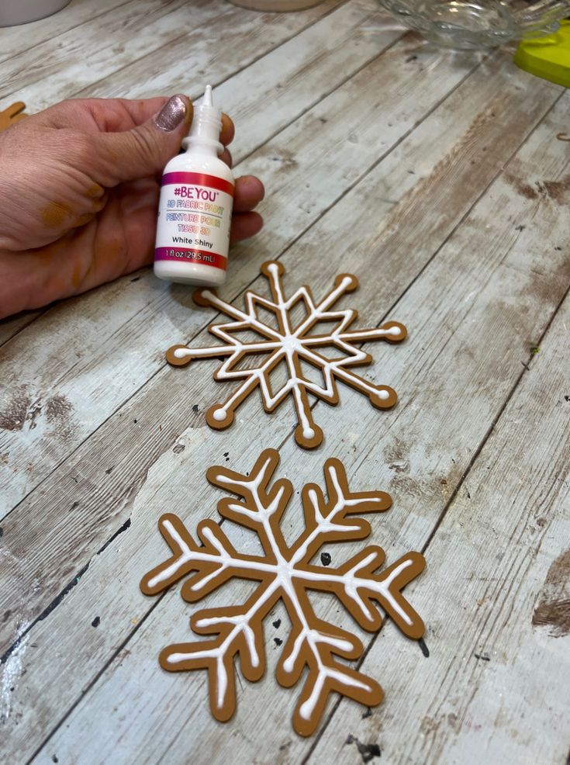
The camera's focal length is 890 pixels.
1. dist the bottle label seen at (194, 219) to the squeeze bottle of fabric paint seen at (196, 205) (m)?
0.006
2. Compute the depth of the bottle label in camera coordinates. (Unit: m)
0.396
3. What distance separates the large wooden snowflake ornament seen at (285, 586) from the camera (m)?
0.341
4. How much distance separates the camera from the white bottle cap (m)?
0.406
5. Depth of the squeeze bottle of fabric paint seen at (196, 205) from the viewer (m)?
0.397
